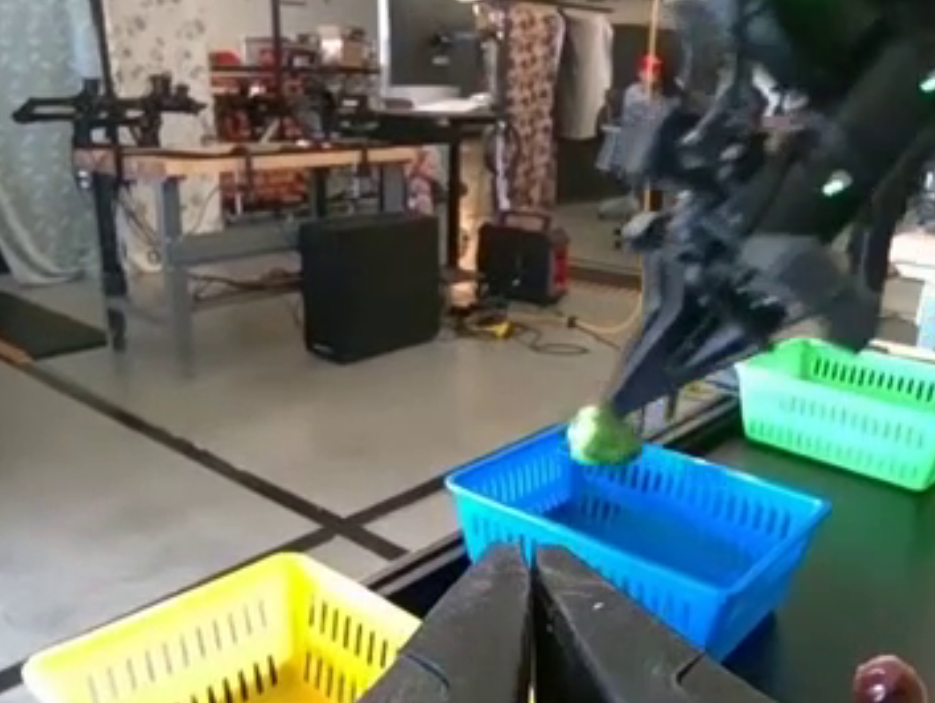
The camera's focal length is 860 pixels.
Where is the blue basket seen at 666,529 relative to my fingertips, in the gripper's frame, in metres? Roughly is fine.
The TCP reaches the blue basket seen at 666,529 after a tool-frame translation of 0.10m to the right, 0.15m down and 0.32m forward.

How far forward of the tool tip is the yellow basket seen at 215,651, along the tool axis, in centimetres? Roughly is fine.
The remaining forward travel before the fingers are even with the yellow basket seen at 215,651 is 18cm.

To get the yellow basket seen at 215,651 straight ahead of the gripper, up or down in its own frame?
For pointing at the yellow basket seen at 215,651, the required vertical shift in gripper coordinates is down.

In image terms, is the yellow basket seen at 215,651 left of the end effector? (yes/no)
Yes.

